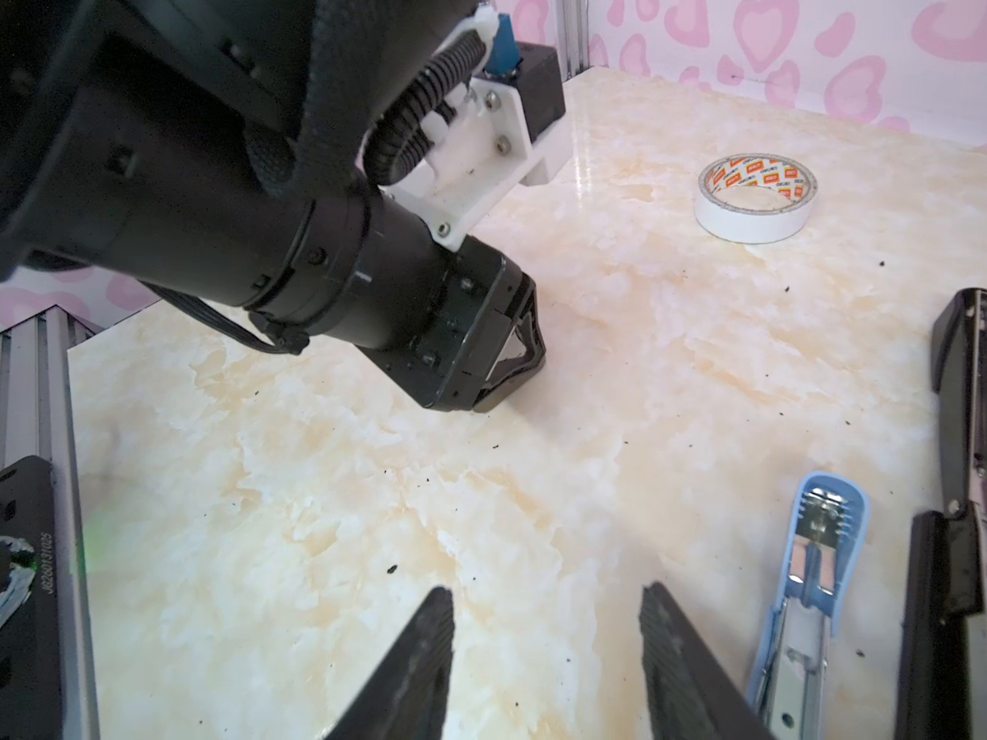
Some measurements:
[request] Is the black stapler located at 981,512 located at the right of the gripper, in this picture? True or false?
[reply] True.
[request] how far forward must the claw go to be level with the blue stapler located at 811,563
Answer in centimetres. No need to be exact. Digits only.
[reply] 6
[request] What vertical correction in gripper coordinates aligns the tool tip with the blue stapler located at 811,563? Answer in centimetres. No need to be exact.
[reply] 6 down
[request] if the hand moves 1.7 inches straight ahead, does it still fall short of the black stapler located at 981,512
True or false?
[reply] True.
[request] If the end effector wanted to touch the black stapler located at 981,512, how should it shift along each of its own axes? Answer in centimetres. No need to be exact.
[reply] 19 right; 4 down; 7 forward
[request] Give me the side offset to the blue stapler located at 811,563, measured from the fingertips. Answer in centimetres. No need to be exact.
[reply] 12 right
